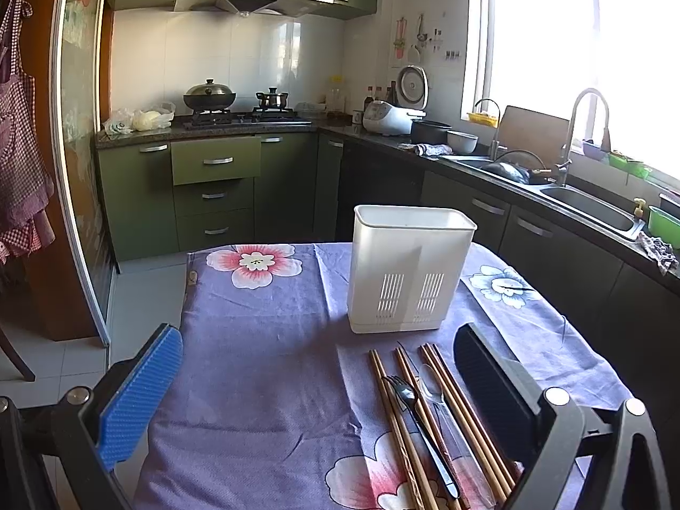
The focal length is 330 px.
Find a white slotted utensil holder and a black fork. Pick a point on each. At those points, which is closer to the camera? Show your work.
White slotted utensil holder: pixel (407, 268), depth ~ 37.1 cm
Black fork: pixel (418, 425), depth ~ 27.7 cm
Depths: 27.7 < 37.1
Closer: black fork
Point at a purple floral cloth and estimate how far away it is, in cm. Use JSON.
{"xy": [256, 366], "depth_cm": 35.4}
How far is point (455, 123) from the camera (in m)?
1.64
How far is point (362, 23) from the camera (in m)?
2.06
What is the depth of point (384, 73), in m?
2.01
